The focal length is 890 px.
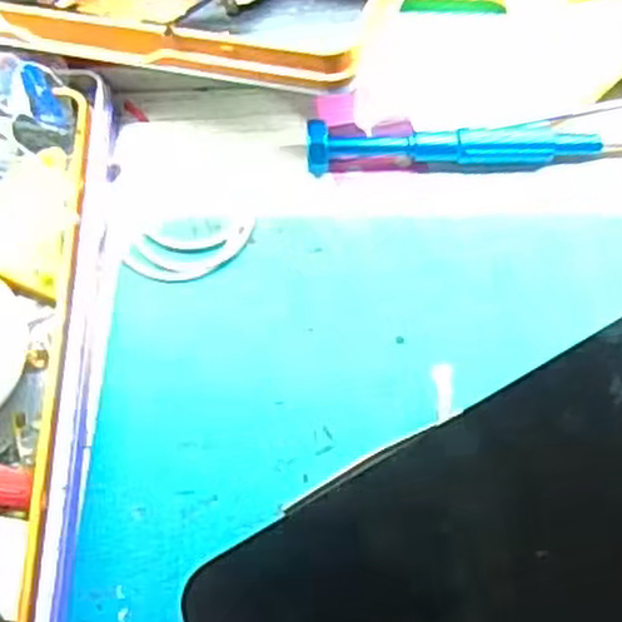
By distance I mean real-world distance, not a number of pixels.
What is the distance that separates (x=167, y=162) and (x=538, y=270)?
0.399ft

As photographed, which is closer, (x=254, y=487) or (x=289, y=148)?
(x=254, y=487)

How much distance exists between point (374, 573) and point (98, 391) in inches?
3.66

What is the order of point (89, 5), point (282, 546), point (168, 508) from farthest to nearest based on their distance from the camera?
point (89, 5), point (168, 508), point (282, 546)

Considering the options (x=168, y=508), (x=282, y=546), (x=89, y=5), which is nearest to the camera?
(x=282, y=546)

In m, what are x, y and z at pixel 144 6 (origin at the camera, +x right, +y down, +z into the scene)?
(-0.049, -0.090, 0.258)

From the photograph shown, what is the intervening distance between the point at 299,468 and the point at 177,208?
0.09 meters

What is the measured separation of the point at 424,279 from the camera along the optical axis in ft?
0.86

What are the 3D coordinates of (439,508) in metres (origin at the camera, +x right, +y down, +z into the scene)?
(0.031, 0.047, 0.216)

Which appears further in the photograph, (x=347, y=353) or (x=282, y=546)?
(x=347, y=353)

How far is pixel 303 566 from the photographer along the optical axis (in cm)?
21.4

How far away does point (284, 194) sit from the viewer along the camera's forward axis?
278mm

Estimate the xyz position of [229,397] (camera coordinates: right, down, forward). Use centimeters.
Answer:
(-2.2, 2.4, 25.2)

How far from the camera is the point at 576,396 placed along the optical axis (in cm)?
22.3

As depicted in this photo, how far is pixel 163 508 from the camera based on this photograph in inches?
9.37

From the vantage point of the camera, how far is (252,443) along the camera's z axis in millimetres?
246

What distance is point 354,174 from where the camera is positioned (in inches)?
11.06

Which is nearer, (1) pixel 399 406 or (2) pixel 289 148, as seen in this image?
(1) pixel 399 406

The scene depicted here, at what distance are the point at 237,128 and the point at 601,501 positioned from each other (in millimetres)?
159

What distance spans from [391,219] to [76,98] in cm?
10.7

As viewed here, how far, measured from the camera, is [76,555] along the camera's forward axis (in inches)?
9.21

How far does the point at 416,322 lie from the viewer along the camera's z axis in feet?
0.84

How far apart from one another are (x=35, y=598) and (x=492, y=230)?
0.16 metres
